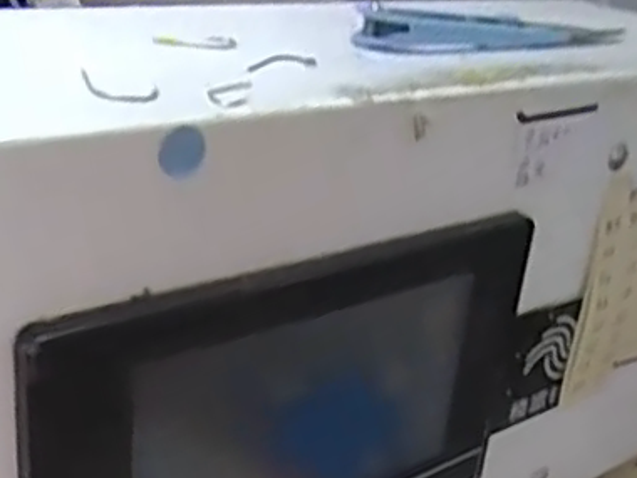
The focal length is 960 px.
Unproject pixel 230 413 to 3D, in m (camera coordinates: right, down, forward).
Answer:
(-0.019, 0.037, 0.204)

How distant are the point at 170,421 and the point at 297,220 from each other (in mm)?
48

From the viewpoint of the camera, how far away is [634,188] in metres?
0.281

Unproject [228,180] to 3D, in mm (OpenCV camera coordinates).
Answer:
(-17, -11, 184)

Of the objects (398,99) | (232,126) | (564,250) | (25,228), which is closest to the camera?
(25,228)

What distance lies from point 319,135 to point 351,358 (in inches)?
2.17

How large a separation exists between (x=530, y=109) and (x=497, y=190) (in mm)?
21

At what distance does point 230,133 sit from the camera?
0.594 ft

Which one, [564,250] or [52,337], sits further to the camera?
[564,250]

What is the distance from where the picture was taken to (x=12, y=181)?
15.7cm

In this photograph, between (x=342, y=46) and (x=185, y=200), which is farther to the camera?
(x=342, y=46)

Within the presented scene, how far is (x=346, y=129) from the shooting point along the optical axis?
0.657 feet

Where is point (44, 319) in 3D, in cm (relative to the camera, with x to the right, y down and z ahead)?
(-4.8, 1.4, 16.8)

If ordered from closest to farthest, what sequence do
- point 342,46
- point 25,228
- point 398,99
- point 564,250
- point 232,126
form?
point 25,228 → point 232,126 → point 398,99 → point 342,46 → point 564,250

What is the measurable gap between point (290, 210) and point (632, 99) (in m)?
0.119

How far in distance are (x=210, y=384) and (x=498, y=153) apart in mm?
92

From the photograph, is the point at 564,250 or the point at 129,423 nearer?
the point at 129,423

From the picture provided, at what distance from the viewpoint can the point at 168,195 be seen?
17.6 centimetres

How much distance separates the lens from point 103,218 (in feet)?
0.555

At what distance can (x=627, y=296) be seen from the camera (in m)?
0.295

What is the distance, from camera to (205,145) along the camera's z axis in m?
0.178

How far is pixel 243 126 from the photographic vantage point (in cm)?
18.3
